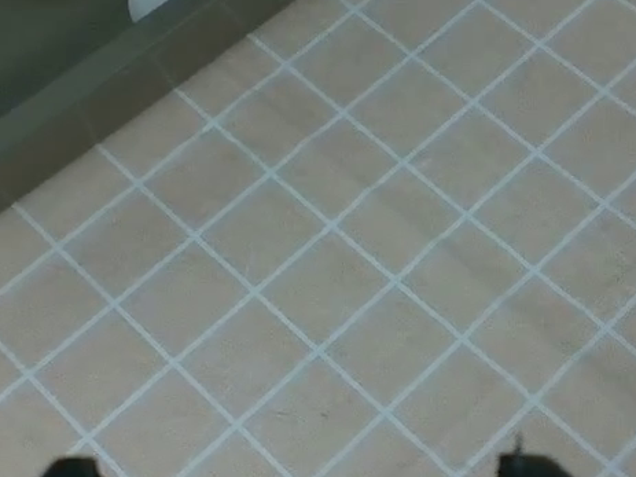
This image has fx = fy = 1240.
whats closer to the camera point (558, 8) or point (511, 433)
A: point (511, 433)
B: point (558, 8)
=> A
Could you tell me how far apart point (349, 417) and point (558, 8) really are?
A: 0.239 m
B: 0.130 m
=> A
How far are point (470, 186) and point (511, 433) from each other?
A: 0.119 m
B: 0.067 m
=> A
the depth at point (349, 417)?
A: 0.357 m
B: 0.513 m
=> B
